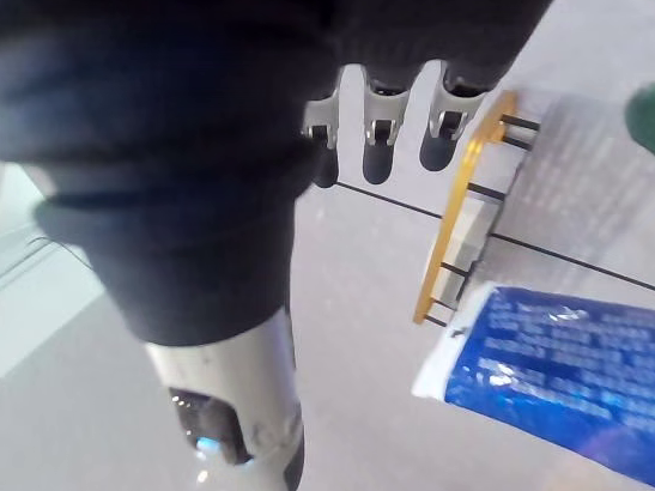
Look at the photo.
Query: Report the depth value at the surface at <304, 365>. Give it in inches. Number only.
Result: 30.9
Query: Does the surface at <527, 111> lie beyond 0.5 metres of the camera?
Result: no
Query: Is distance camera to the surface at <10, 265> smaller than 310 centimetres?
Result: yes
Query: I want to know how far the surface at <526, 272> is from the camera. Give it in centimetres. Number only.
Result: 44.4
